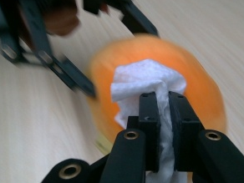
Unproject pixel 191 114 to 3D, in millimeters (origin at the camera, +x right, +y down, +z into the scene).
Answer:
(30, 10, 75)

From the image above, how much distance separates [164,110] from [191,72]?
0.126 feet

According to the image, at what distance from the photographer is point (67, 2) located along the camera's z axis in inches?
6.95

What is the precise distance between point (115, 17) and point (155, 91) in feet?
1.013

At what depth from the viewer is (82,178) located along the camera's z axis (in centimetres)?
5.4

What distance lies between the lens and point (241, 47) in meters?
0.307

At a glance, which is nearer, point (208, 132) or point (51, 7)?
point (208, 132)

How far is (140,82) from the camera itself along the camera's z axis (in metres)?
0.100

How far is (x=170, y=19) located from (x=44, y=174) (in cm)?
33.8

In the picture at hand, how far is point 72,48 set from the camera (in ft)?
1.010

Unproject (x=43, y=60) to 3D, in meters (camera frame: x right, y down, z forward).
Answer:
(-0.055, -0.022, 0.137)

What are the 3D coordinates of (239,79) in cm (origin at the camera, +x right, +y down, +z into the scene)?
(18.0, -1.9, 26.0)

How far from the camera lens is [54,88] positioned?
25.4cm

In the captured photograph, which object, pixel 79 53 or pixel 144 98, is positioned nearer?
pixel 144 98

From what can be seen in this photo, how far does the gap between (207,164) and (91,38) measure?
30.5 centimetres

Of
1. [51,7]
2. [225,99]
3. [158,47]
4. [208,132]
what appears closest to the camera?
[208,132]

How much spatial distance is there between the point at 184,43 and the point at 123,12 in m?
0.190

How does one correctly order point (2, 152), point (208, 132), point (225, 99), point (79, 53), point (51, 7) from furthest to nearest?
1. point (79, 53)
2. point (225, 99)
3. point (2, 152)
4. point (51, 7)
5. point (208, 132)

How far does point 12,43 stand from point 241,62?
0.314 m

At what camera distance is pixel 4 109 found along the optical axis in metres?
0.235

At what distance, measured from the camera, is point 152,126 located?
0.235 feet

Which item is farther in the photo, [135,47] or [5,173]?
[5,173]

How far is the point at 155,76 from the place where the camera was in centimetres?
10.4
